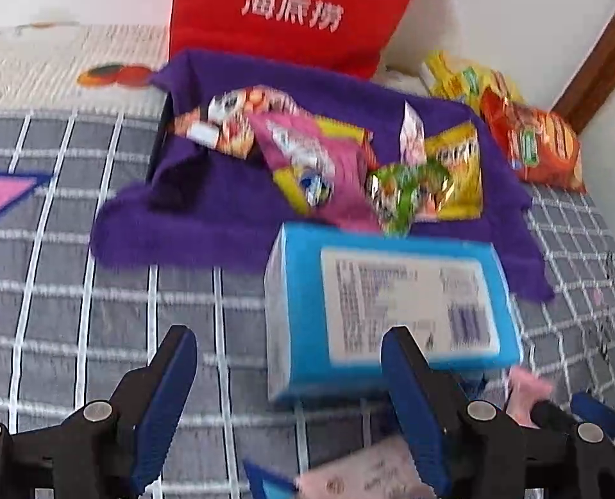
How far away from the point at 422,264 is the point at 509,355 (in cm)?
8.2

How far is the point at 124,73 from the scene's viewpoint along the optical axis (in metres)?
0.336

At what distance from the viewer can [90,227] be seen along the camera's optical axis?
0.238 m

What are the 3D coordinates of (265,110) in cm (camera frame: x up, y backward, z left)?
(9.9, -26.7, 3.0)

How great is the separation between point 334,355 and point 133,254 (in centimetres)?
13.8

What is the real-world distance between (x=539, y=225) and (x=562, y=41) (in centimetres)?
37.7

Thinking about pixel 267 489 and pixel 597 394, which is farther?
pixel 597 394

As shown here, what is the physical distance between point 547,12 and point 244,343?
2.074 ft

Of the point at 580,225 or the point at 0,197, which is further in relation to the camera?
the point at 580,225

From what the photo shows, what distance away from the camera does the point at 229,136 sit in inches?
10.53

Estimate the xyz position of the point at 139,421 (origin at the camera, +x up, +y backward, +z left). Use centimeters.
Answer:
(-3.6, -7.0, 3.4)

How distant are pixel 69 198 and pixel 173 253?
95 millimetres

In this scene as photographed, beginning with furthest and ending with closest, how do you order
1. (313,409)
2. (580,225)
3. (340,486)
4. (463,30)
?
(463,30)
(580,225)
(313,409)
(340,486)

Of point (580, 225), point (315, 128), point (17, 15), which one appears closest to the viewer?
point (315, 128)

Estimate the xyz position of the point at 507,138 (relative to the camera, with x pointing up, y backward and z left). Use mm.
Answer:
(124, -396, -229)

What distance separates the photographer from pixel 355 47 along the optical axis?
1.186 ft

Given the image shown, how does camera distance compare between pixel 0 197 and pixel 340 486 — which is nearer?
pixel 340 486

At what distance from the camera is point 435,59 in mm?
458

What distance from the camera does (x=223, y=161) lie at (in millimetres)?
299

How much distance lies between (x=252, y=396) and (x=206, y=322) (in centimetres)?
5.3

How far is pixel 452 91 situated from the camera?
1.438 ft

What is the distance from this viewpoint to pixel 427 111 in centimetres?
39.9

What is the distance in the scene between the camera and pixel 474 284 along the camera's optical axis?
0.768 ft
